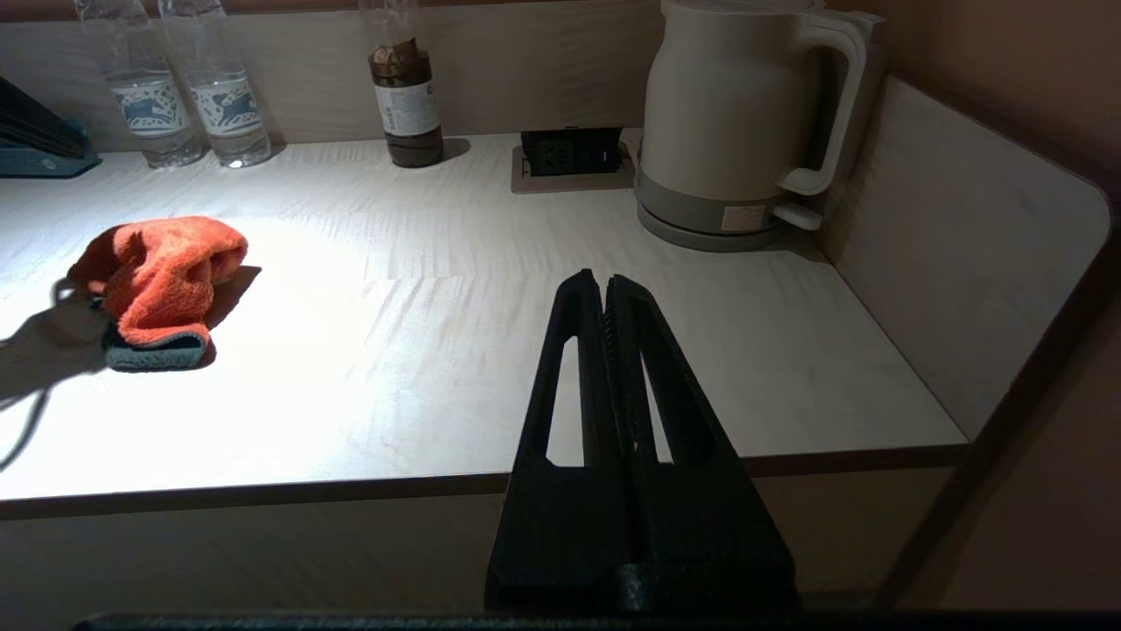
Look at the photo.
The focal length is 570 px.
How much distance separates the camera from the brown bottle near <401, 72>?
23.2 inches
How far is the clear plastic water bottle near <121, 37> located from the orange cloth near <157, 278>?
14.7 inches
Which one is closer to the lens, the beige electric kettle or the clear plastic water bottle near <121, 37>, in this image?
The beige electric kettle
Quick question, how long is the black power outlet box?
4.1 inches
